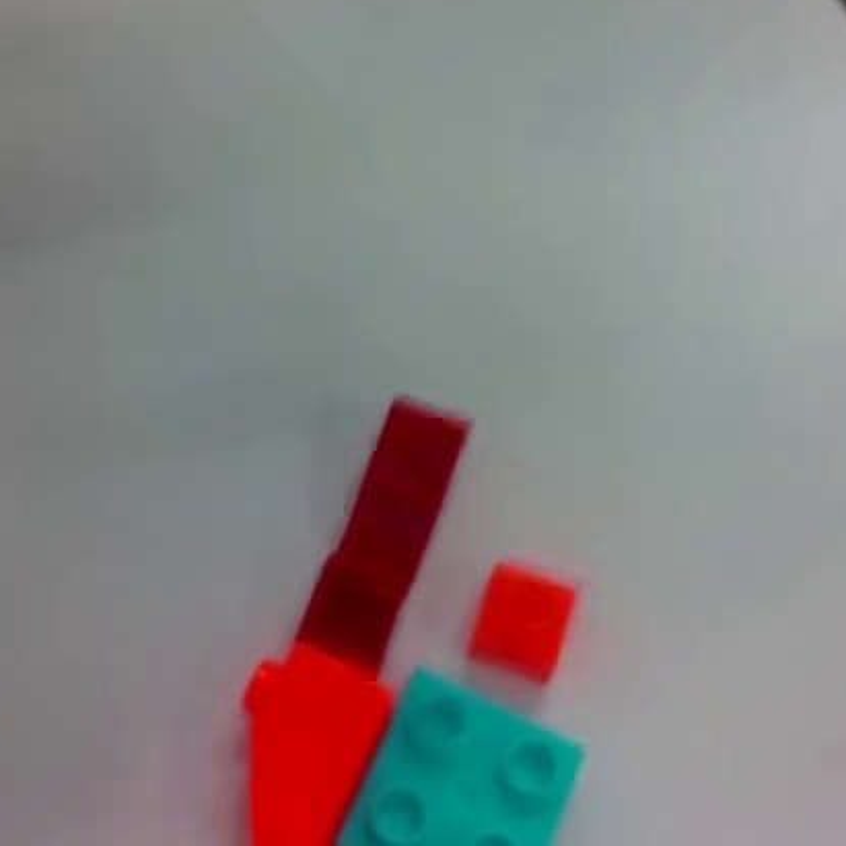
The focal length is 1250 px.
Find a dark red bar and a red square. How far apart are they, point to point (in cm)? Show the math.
Dark red bar: at (396, 519), depth ~ 22.4 cm
Red square: at (525, 616), depth ~ 21.7 cm
Gap in the image plane ~ 2.7 cm
Depth gap = 22.4 - 21.7 = 0.7 cm
Distance = sqrt(gap in the image plane**2 + depth gap**2) = sqrt(2.7**2 + 0.7**2) = 2.8 cm
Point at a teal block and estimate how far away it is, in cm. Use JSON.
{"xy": [466, 783], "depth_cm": 20.2}
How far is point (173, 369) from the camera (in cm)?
24.9
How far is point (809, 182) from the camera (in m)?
0.27
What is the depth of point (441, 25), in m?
0.29
